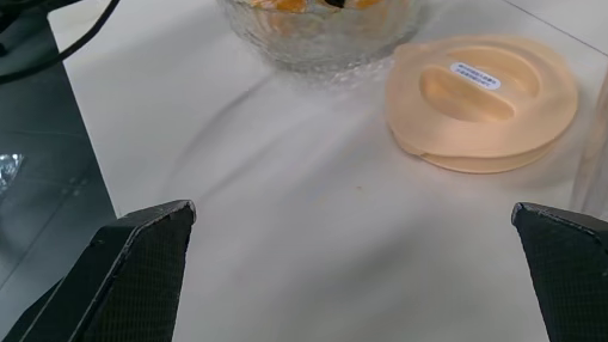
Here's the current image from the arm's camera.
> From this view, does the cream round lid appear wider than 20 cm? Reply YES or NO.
NO.
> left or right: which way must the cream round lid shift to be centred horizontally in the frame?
left
